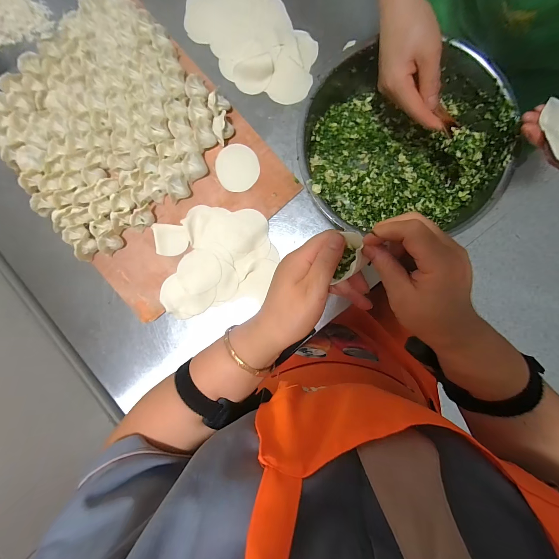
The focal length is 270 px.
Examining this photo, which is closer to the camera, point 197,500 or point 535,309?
point 197,500

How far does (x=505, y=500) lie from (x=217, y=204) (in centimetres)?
45.7

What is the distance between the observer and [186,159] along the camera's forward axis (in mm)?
414

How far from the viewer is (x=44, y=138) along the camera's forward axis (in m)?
0.436

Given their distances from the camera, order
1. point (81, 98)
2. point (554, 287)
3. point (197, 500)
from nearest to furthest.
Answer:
point (197, 500) → point (81, 98) → point (554, 287)

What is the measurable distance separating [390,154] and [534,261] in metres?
1.014

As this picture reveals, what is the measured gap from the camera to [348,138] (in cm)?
41.9

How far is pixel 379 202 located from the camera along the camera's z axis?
0.418 metres

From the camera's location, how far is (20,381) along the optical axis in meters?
0.378

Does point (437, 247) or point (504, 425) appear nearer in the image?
point (437, 247)

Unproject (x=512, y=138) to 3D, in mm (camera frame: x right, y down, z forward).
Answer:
(300, -181, 341)

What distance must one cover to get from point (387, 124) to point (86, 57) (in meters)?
0.494

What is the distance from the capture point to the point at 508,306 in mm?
1052

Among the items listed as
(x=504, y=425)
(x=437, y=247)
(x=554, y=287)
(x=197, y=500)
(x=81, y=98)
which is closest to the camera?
(x=197, y=500)

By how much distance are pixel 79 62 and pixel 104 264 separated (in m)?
0.327

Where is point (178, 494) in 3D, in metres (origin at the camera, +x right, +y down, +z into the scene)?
(-0.061, 0.130, 0.160)

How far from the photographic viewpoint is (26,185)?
0.437 metres

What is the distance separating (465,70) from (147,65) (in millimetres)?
473

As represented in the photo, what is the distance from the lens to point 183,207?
0.447 metres

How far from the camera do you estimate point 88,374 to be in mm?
460

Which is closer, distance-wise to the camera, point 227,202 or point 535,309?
point 227,202

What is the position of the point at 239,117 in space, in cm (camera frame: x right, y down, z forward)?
(-6.7, -27.5, 44.9)

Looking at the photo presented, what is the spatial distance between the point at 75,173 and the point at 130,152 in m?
0.104
